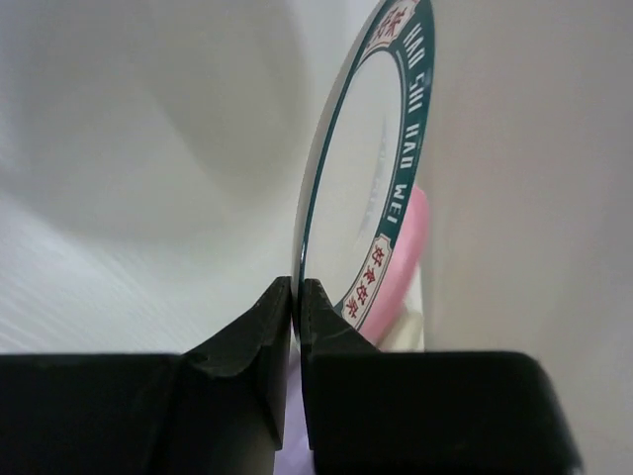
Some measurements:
(1) how much further back is the spot at column 101, row 274 compared to the spot at column 309, row 318
Options: 0.26 m | 0.10 m | 0.16 m | 0.06 m
Solution: 0.10 m
(2) I'd like the distance from the camera to the spot at column 318, row 28.
Options: 0.18 m | 0.29 m | 0.46 m
Solution: 0.29 m
(3) Can you measure the spot at column 461, row 87 to the spot at column 572, row 81?
Options: 0.10 m | 0.05 m
Solution: 0.10 m
(4) For this image, determine the depth of the spot at column 98, row 95.
Options: 0.05 m | 0.08 m | 0.17 m | 0.12 m
Solution: 0.17 m
(5) Between the spot at column 98, row 95 and the spot at column 309, row 318, what's the distance?
Options: 0.30 m | 0.15 m
Solution: 0.15 m
(6) What distance separates the spot at column 535, row 105 from the camera?
Options: 0.38 m | 0.21 m
Solution: 0.38 m
